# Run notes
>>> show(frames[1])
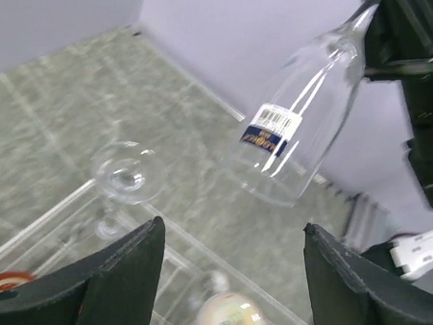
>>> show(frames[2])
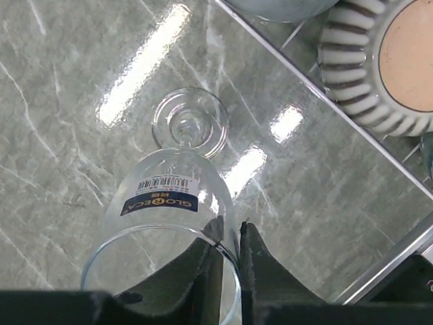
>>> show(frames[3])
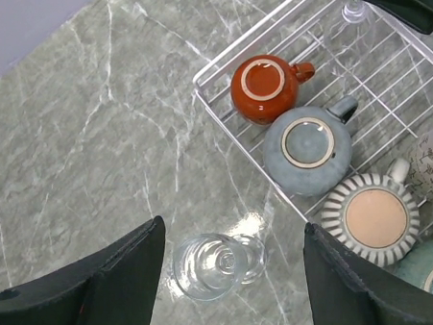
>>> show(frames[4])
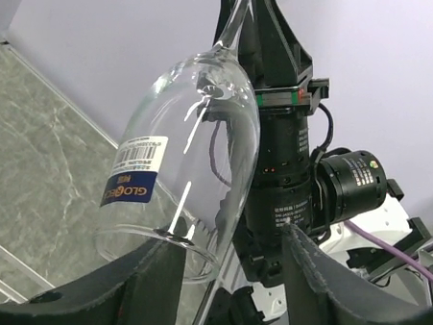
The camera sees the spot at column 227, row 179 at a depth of 14.9 cm.
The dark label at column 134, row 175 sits 14.0 cm from the camera.
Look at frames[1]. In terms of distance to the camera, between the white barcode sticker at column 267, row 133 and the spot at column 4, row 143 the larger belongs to the spot at column 4, row 143.
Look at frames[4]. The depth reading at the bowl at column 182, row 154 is 14.3 cm.
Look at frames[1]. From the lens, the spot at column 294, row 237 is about 75.0 cm away.
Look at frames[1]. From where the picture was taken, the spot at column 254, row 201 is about 76.5 cm away.
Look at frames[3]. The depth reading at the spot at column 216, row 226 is 51.4 cm.
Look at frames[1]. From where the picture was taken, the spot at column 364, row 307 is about 7.1 cm away.
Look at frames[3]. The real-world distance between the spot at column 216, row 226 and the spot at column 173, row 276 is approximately 9.0 cm.
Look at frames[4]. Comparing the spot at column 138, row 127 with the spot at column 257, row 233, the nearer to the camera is the spot at column 138, row 127.
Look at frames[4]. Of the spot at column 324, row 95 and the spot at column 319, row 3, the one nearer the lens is the spot at column 324, row 95.
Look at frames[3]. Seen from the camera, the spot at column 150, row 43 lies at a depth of 59.6 cm.
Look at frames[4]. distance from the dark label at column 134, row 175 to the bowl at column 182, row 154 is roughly 1.9 cm
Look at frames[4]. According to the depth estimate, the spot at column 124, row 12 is 81.5 cm from the camera.
